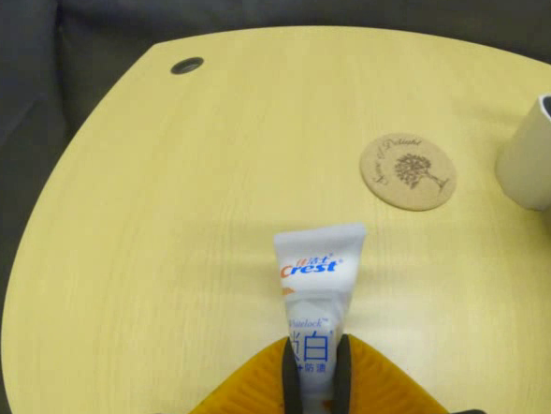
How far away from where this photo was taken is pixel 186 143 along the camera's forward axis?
1.062 feet

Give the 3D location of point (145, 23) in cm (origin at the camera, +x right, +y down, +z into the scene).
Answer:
(-33.9, -50.4, 55.2)

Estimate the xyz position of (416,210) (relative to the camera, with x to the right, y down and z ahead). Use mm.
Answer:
(123, 3, 242)

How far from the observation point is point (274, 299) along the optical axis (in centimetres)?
21.7

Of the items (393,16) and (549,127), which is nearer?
(549,127)

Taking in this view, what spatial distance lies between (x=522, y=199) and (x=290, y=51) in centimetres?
41.0

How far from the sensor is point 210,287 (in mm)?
228

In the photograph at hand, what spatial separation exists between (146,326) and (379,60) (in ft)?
1.598

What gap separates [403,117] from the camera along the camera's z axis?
12.26 inches

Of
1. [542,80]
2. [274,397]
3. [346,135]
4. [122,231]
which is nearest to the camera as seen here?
[274,397]

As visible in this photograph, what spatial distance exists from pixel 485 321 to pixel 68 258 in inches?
15.59

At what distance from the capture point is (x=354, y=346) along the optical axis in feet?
0.408

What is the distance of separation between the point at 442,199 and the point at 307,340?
0.200 meters

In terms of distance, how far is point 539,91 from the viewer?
336 mm

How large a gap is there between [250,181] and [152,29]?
2.028 feet

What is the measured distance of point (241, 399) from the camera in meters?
0.086

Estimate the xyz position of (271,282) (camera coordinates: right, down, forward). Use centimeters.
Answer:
(-0.4, 6.6, 22.5)

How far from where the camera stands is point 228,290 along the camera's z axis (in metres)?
0.225

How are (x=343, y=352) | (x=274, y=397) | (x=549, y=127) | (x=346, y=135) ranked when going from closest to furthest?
(x=274, y=397), (x=343, y=352), (x=549, y=127), (x=346, y=135)

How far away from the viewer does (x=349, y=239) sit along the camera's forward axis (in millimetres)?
148

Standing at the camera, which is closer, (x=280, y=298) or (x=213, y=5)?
(x=280, y=298)

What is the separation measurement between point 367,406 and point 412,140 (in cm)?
28.2

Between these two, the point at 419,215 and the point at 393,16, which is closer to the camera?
the point at 419,215
